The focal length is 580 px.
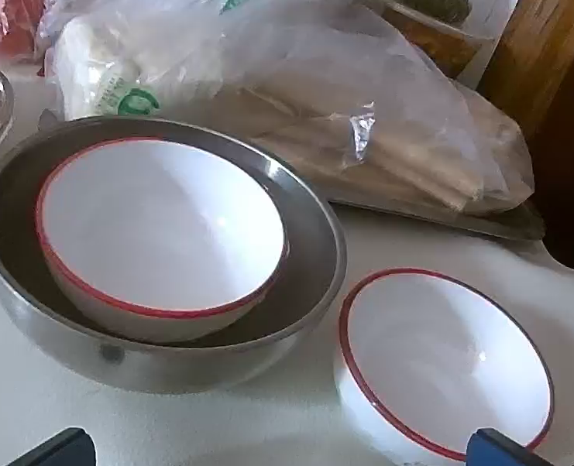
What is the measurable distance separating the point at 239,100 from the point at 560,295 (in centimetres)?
21.2

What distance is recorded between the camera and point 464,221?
325 mm

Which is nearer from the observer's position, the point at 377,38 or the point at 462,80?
the point at 377,38

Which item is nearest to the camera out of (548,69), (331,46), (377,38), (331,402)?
(331,402)

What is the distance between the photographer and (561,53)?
40.6cm

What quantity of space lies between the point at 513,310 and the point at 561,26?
0.25 meters

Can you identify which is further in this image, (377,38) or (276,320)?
(377,38)

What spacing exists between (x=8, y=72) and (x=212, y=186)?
8.37 inches

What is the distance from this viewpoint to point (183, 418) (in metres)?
0.19

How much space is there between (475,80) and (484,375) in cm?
33.4

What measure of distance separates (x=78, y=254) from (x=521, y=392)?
174 mm

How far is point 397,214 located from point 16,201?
0.20 meters

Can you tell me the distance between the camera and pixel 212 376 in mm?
164

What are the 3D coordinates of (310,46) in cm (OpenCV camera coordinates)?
(1.2, -9.7, 29.0)

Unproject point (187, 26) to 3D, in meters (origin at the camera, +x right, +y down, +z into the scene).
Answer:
(-0.045, -0.096, 0.254)

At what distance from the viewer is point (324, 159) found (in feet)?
0.99

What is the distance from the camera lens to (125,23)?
0.862 ft

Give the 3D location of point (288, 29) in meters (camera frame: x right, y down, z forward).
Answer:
(0.001, -0.103, 0.278)

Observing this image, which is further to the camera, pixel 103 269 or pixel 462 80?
pixel 462 80

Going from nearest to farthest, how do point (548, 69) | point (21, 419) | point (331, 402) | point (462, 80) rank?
point (21, 419)
point (331, 402)
point (548, 69)
point (462, 80)

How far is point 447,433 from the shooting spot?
8.25 inches

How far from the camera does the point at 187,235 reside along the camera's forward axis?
0.21m

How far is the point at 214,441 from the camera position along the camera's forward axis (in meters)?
0.18
